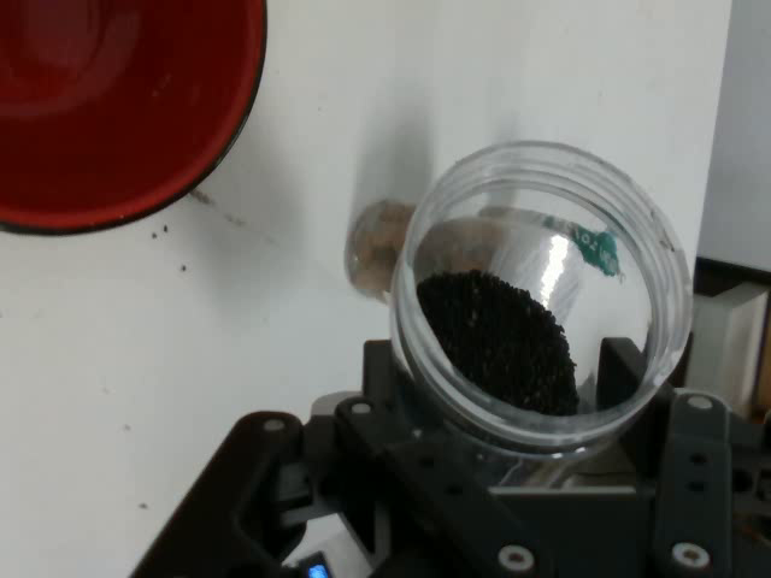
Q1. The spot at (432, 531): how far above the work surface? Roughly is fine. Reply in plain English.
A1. Its height is 10 inches.

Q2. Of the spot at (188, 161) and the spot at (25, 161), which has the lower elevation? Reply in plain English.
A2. The spot at (25, 161) is lower.

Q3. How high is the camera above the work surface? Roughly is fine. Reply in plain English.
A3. The camera is at 12 inches.

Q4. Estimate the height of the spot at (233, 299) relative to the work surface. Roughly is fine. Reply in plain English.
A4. Its height is 0 inches.

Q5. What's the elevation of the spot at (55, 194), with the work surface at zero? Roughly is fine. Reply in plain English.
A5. Its height is 2 inches.

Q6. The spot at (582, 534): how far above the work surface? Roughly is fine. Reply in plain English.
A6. It's 11 inches up.

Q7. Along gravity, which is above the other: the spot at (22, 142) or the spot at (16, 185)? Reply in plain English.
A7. The spot at (16, 185) is higher.

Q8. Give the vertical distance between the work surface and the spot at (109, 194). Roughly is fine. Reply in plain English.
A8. It's 2 inches up.

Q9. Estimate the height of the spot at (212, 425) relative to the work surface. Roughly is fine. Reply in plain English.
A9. It's 0 inches up.

